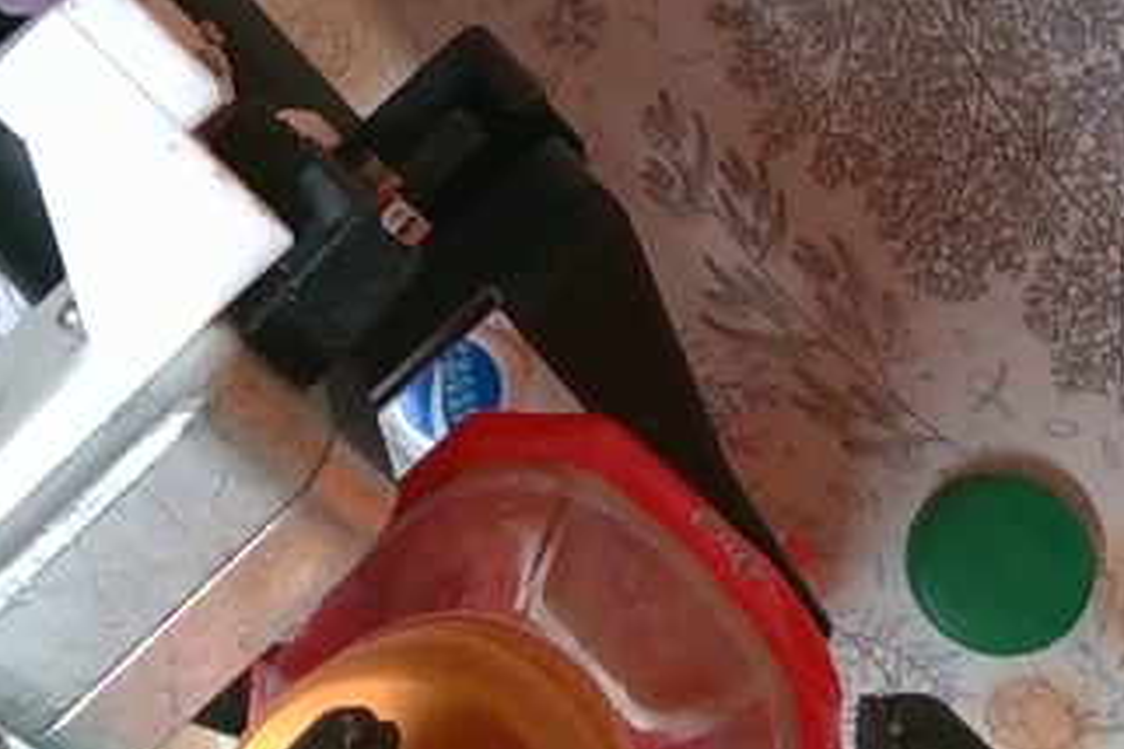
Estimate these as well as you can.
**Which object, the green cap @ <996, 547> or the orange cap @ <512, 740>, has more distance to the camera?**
the green cap

